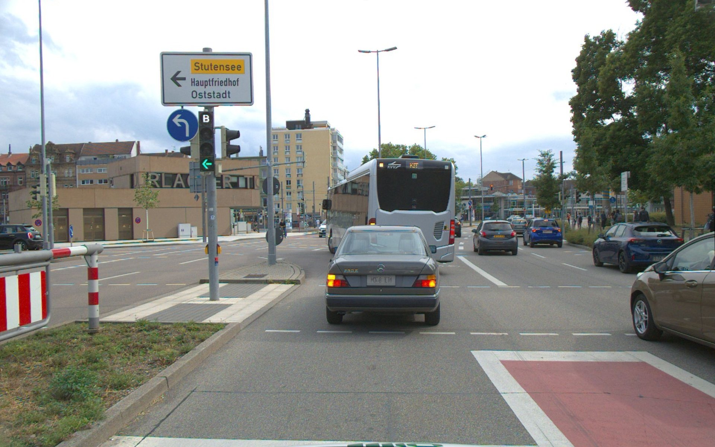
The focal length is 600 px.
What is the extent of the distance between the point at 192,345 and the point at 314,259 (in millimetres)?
16416

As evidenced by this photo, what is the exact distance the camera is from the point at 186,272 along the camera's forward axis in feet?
59.6

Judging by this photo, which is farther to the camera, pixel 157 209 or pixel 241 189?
pixel 241 189

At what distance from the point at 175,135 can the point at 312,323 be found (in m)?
4.60

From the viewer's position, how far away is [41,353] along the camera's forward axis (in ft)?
21.4

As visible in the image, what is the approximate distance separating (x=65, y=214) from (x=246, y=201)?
17.8 meters

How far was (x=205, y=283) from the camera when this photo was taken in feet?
47.6

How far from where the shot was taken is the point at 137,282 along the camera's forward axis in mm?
15283

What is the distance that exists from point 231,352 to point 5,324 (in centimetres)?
240

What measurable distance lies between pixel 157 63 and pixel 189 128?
4.12 feet

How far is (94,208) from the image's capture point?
53664mm

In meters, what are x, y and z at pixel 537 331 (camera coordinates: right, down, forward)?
(2.48, 1.51, 8.54)

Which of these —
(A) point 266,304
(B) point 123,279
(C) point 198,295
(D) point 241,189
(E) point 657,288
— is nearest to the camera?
(E) point 657,288

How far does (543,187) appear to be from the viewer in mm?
49862

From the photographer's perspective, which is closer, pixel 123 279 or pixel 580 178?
pixel 123 279

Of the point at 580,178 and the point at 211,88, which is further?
the point at 580,178

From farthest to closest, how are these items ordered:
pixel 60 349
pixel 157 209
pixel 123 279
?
pixel 157 209
pixel 123 279
pixel 60 349

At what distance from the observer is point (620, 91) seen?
156 feet

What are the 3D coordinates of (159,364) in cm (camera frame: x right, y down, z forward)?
(-207, 140, 611)

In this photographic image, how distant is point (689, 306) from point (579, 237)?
27.5m

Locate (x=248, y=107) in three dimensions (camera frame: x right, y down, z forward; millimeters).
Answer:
(-2582, -2403, 13537)

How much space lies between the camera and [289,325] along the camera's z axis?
29.6 ft

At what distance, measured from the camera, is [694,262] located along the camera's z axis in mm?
7099
